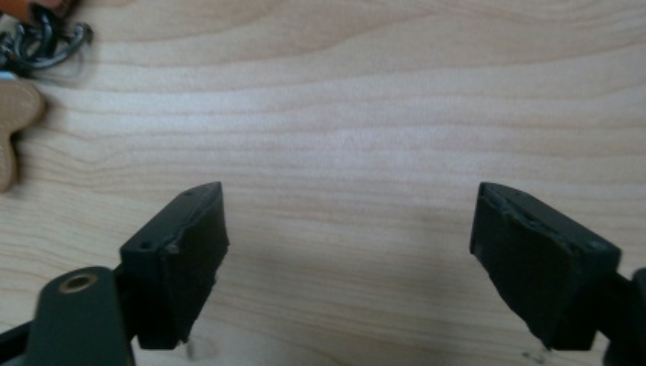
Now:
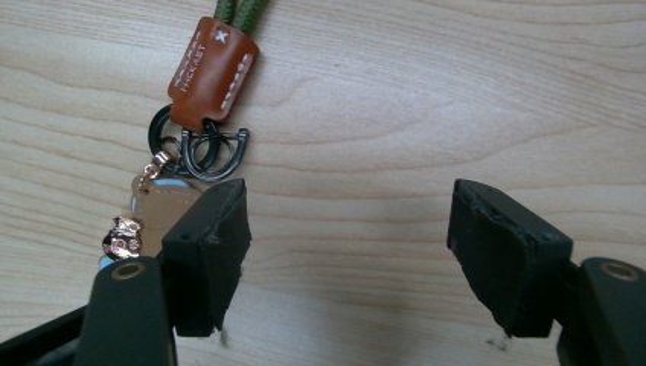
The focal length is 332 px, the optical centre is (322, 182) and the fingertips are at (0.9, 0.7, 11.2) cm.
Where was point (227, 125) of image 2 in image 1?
[69, 26]
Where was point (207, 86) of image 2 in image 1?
out of view
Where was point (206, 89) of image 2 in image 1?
out of view
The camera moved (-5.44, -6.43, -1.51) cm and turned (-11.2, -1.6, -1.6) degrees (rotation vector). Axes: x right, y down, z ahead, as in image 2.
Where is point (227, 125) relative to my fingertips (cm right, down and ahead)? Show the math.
Match in image 1: (69, 26)
Lens distortion: small
With the camera's turn undone = (69, 26) rotated by (11.2, 1.6, 1.6) degrees = (59, -66)
Disparity in y = -66 - 125 = -191 px
Pixels from centre = -66 - 182 = -248 px
Depth = (focal length · move down - pixels from centre · move ahead) / disparity = (332 · (-6.43) - (-248) · (-1.51)) / (-191) = (-2134.76 - 374.48) / (-191) = -2509.24 / (-191) = 13.1 cm
Right of the camera = (x - centre x) · depth / focal length = (227 - 322) · 13.1 / 332 = -3.7 cm
Down from the camera = (y - centre y) · depth / focal length = (125 - 182) · 13.1 / 332 = -2.2 cm
Offset = (right, down, depth) - fingertips = (-3.7, -2.2, 13.1) - (0.9, 0.7, 11.2) = (-4.6, -2.9, 1.9) cm
Between the fingers? no
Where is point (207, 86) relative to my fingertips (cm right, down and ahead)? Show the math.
Match in image 1: out of view, so can't triangulate
Depth by eye ≈ 11.8 cm
Right of the camera = (x - centre x) · depth / focal length = (207 - 322) · 11.8 / 332 = -4.1 cm
Down from the camera = (y - centre y) · depth / focal length = (86 - 182) · 11.8 / 332 = -3.4 cm
Offset = (right, down, depth) - fingertips = (-4.1, -3.4, 11.8) - (0.9, 0.7, 11.2) = (-5.0, -4.1, 0.6) cm
Between the fingers? no
